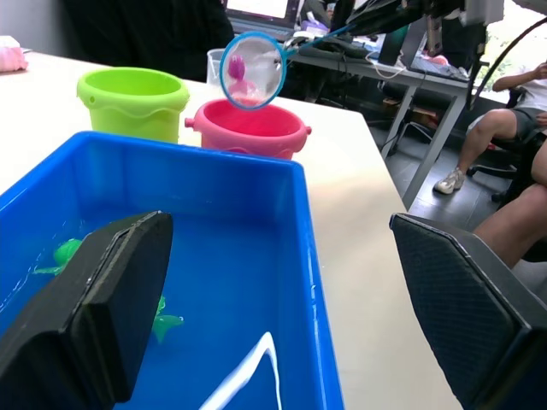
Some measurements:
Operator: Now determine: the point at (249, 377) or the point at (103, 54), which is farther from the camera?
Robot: the point at (103, 54)
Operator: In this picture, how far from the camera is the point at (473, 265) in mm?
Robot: approximately 63 millimeters
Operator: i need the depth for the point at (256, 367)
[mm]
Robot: approximately 185 millimeters
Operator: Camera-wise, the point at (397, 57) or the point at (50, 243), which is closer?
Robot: the point at (50, 243)
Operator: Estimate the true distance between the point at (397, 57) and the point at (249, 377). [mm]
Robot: approximately 1226 millimeters
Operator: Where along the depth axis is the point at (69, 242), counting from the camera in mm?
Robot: approximately 234 millimeters
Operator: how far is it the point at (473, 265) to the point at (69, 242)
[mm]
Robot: approximately 249 millimeters
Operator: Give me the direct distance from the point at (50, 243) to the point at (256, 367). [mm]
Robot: approximately 164 millimeters
